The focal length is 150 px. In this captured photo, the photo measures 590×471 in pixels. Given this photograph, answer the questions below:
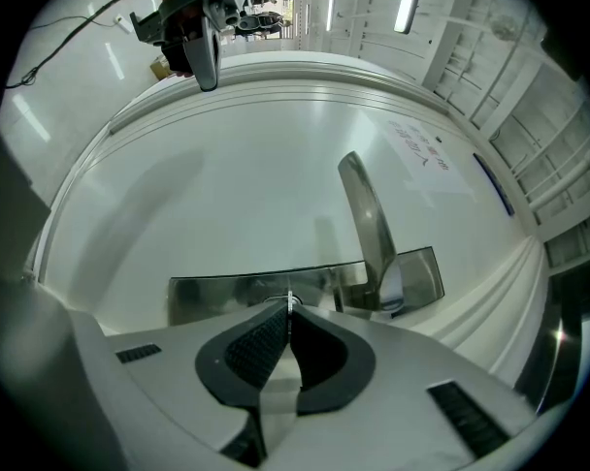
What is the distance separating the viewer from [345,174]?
0.426 feet

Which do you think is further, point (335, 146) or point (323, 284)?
point (335, 146)

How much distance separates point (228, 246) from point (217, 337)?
11.6 cm

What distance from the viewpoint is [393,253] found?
9.1 cm

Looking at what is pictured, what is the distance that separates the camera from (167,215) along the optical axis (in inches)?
6.60

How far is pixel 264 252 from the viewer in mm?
156

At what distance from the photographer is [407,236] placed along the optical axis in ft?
0.55

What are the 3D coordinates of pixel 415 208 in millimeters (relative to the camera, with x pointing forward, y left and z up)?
(187, -187, 40)

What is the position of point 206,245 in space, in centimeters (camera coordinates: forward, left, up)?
(15.5, 10.3, -1.2)

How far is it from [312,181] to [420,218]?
17.4 cm

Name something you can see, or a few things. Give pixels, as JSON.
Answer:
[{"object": "thin key", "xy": [289, 299]}]

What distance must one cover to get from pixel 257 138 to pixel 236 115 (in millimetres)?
130

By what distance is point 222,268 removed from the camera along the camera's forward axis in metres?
0.15

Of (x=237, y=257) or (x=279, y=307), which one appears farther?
(x=237, y=257)

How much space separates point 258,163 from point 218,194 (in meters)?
0.08

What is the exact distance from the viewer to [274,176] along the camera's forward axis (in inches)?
7.77

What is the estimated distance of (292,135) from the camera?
0.24m

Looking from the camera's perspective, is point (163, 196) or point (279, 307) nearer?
point (279, 307)
